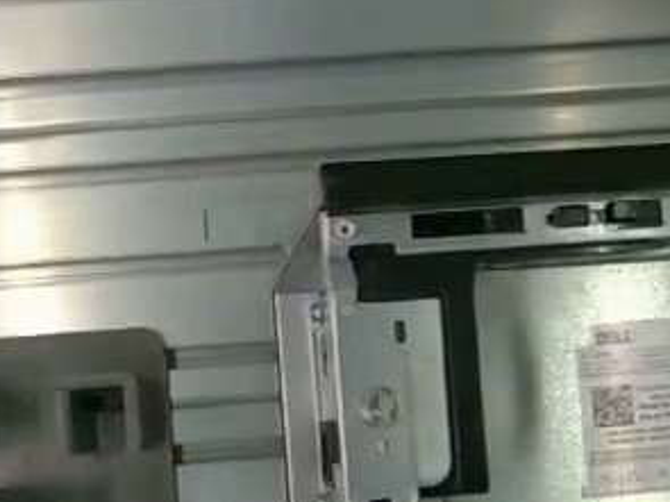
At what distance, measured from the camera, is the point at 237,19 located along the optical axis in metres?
0.40

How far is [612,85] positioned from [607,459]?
9.02 inches

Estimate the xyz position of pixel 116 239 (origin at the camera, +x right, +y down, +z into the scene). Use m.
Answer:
(-0.091, -0.005, 0.373)

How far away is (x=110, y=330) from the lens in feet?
1.19

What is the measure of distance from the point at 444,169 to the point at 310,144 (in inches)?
7.06

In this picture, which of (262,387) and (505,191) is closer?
(505,191)

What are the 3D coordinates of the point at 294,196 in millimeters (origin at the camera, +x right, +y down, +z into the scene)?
(-18, -22, 385)

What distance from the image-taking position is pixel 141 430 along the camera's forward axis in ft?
1.05

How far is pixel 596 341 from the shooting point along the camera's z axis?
0.750 ft

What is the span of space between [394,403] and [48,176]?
224 millimetres

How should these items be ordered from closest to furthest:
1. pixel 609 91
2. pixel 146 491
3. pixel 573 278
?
pixel 573 278 < pixel 146 491 < pixel 609 91

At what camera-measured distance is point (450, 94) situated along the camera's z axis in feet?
1.32

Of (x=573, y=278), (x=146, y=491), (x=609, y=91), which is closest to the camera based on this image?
(x=573, y=278)

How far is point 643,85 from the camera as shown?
414 millimetres

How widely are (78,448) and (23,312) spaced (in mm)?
72

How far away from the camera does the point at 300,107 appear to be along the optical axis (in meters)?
0.39

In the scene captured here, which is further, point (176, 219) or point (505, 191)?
point (176, 219)

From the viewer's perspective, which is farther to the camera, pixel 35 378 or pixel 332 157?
pixel 332 157

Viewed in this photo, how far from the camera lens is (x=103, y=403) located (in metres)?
0.33

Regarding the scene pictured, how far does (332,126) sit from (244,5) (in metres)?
0.06

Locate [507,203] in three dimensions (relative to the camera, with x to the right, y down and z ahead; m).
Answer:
(0.040, -0.011, 0.220)

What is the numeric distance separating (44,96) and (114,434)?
14.7cm

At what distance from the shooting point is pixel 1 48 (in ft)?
1.25
